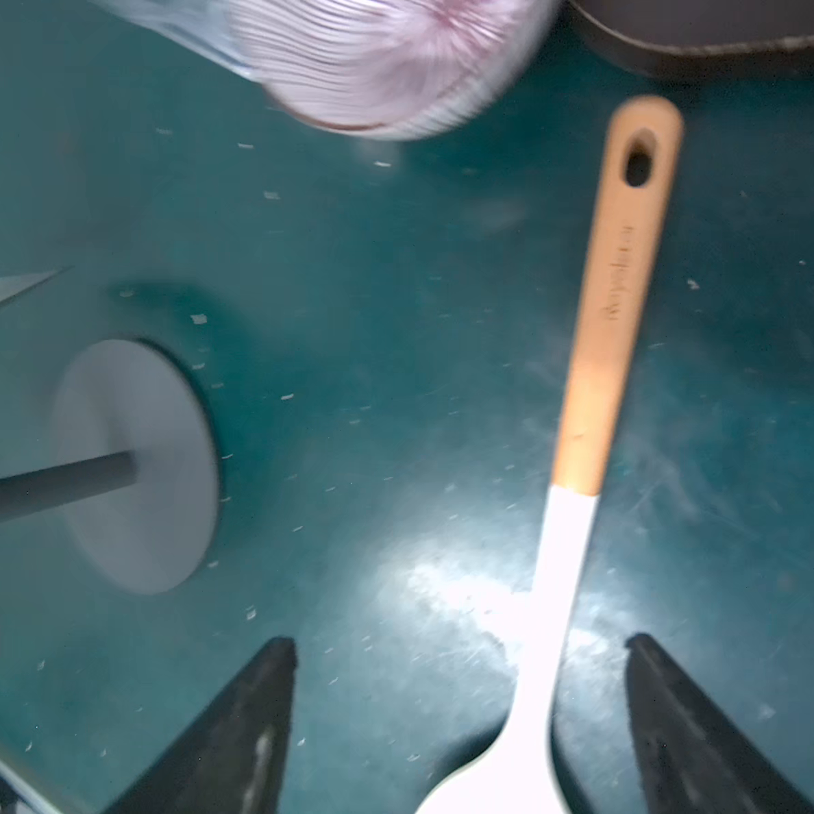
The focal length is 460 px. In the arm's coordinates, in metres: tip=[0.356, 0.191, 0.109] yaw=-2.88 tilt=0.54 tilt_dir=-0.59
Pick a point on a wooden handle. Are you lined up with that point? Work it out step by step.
Wooden handle: at (645, 132)
Spot straight below the gripper: (540, 530)
Error right in the picture: about 0.032 m
Error up in the picture: about 0.127 m
Picture right, in the arm's axes = (cos(yaw), sin(yaw)) = (cos(-2.88), sin(-2.88)) = (-0.966, -0.259)
Picture up, in the arm's axes = (-sin(yaw), cos(yaw)) = (0.259, -0.966)
Move = error right * picture right + error up * picture up = 0.032 * (-0.966, -0.259) + 0.127 * (0.259, -0.966) = (0.002, -0.131) m
Target = tip + move = (0.356, 0.191) + (0.002, -0.131) = (0.358, 0.060) m
Distance to move = sqrt(0.002^2 + (-0.131)^2) = 0.131 m
Lined up (within 0.02 m)? 0.131 >= 0.02, so no
